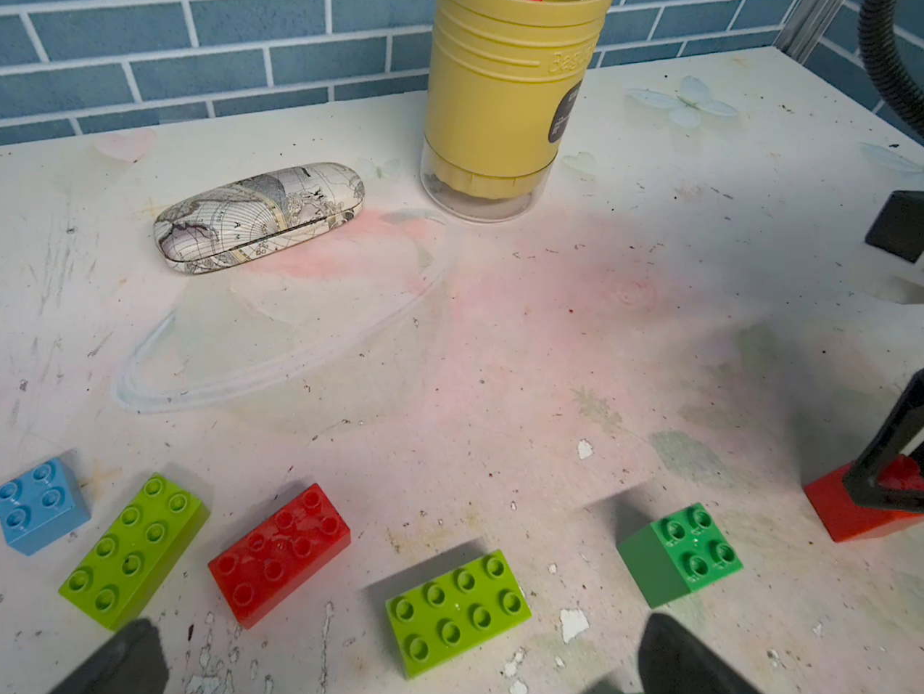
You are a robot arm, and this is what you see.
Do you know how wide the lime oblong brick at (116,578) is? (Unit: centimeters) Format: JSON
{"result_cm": 3.6}
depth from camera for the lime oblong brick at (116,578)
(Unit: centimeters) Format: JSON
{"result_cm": 23.2}
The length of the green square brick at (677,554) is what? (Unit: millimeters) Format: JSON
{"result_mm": 48}
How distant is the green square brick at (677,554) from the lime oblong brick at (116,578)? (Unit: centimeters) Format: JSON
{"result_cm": 26.8}
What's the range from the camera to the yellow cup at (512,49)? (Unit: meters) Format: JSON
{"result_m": 0.300}
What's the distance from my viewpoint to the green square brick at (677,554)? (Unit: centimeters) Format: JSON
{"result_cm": 23.4}
